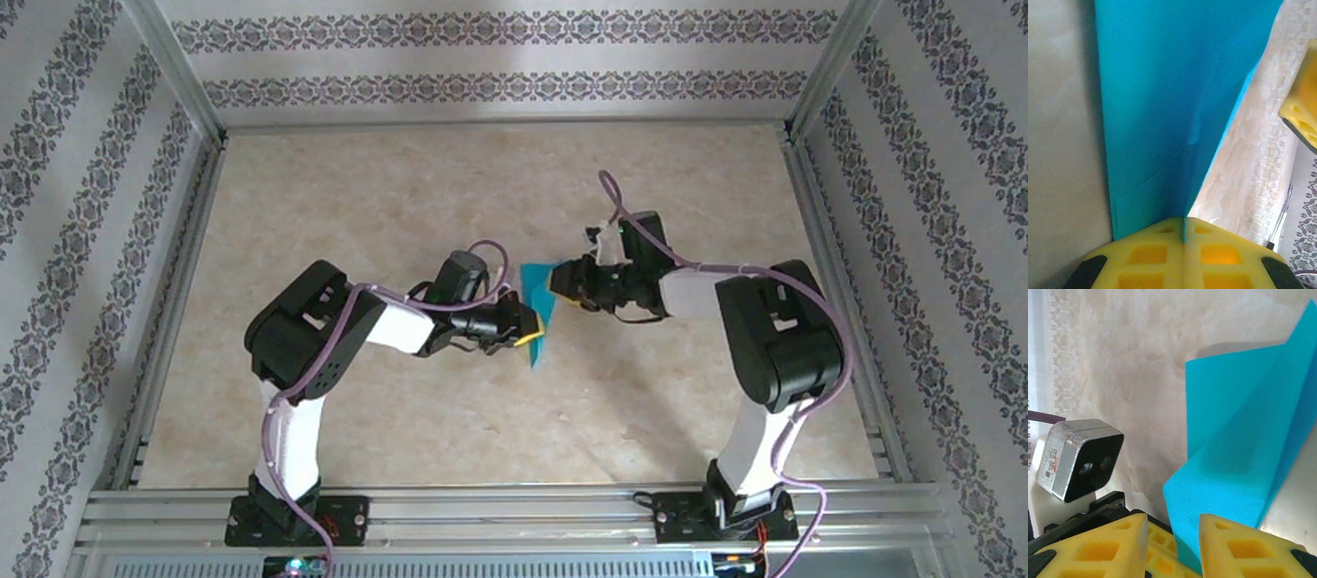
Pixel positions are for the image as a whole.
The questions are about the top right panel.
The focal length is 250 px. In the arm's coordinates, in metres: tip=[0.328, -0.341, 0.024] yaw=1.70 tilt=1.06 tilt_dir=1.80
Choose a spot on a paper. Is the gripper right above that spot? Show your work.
Paper: at (1173, 99)
Going straight down, the gripper lands at: (1164, 222)
Error right in the image: about -0.002 m
Error up in the image: about 0.051 m
Image right, in the arm's axes = (cos(yaw), sin(yaw)) = (cos(1.70), sin(1.70)) = (-0.129, 0.992)
Image up, in the arm's axes = (-sin(yaw), cos(yaw)) = (-0.992, -0.129)
Move = error right * image right + error up * image up = -0.002 * (-0.129, 0.992) + 0.051 * (-0.992, -0.129) = (-0.050, -0.009) m
Goal = tip + move = (0.328, -0.341) + (-0.050, -0.009) = (0.278, -0.350) m
Distance to move = sqrt((-0.050)^2 + (-0.009)^2) = 0.051 m
Lined up (within 0.02 m)? 0.051 >= 0.02, so no
